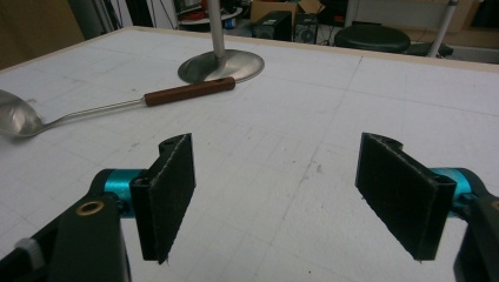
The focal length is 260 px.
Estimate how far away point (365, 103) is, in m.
0.323
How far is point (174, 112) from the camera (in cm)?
33.5
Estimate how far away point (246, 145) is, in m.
0.274
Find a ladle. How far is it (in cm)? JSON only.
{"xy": [21, 123], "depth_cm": 31.0}
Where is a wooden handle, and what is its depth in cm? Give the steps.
Position in the image: (157, 98)
Edge pixels: (144, 101), (234, 82)
Apparent span = √((234 - 144)² + (101 - 82)²) = 92 px
Physical span ≈ 12.5 cm
Depth = focal length · physical span / apparent span = 260 · 12.5 / 92 = 35.3 cm
